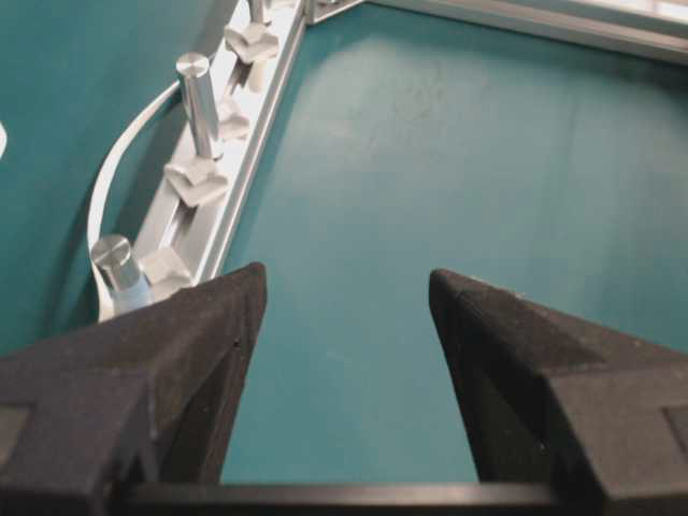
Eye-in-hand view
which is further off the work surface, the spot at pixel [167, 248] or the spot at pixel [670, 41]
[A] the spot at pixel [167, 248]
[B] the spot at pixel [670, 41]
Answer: [A]
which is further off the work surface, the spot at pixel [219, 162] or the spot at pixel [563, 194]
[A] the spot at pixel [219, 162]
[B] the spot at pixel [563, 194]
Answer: [A]
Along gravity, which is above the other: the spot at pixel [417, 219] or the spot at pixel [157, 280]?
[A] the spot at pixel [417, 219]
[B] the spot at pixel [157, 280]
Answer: [B]
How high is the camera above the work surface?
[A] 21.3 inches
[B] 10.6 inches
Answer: [B]
